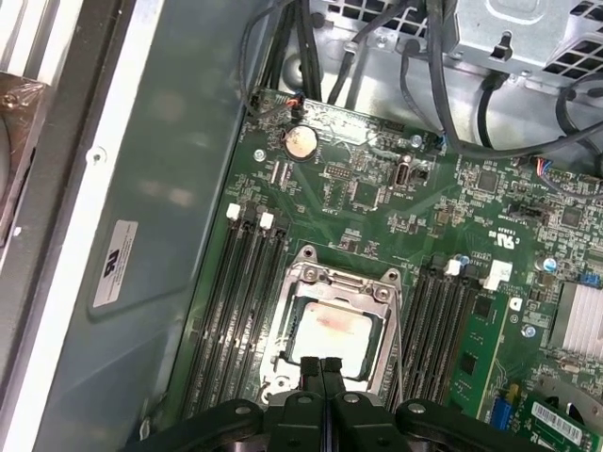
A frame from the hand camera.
From where the picture was taken, the point at (187, 27) is about 133 mm away.
From where the picture was taken, the point at (413, 63) is about 256 mm away.
From where the picture was taken, the point at (357, 343) is about 228 mm away.
